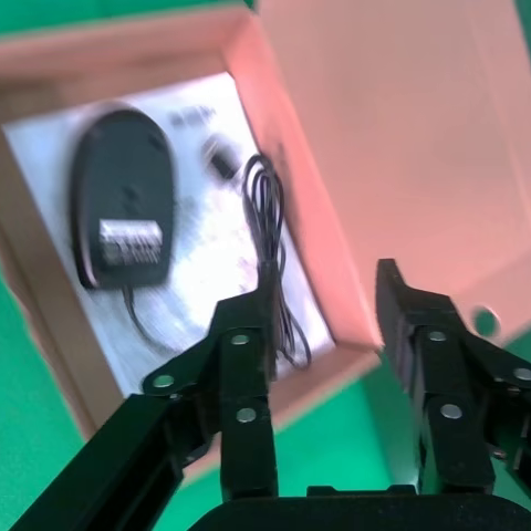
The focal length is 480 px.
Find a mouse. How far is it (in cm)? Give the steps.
Position in the image: (121, 197)
Edge pixels: (122, 108), (122, 289)
Size in pixels = 289 − 108 = 181 px
Physical size ≈ 11.1 cm
Depth = focal length × physical size / size in pixels = 480 × 11.1 / 181 = 29.4 cm
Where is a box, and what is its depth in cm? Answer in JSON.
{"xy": [18, 220], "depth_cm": 27.9}
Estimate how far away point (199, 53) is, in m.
0.332
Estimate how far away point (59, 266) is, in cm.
28.8
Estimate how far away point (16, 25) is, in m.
0.291
